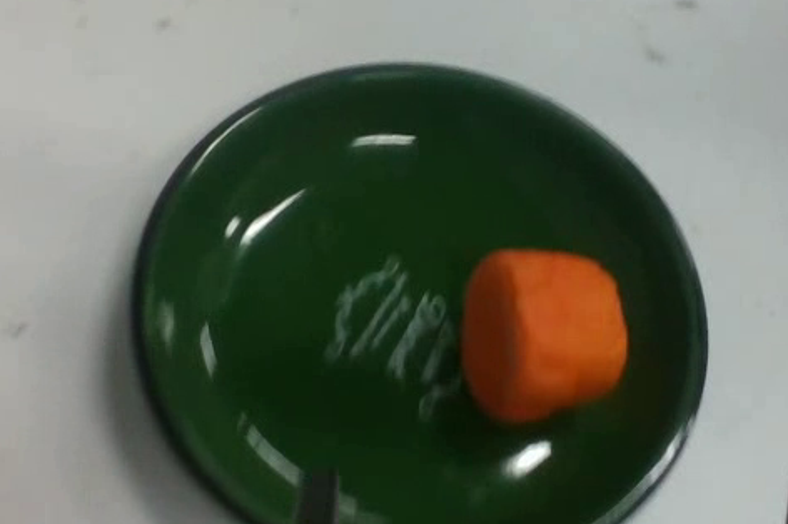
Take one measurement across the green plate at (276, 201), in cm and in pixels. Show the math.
Real size ≈ 21.9 cm
Opposite edges: (156, 202), (681, 441)
Size in the image = √((681 − 156)² + (441 − 202)²) = 577 px
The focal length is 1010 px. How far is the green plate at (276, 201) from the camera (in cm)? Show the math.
Depth = focal length × real size ÷ size in the image = 1010 × 21.9 ÷ 577 = 38.3 cm
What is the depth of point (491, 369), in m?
0.377
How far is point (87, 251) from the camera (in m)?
0.415
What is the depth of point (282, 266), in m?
0.416
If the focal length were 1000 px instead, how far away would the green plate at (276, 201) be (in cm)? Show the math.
Depth = focal length × real size ÷ size in the image = 1000 × 21.9 ÷ 577 = 38.0 cm
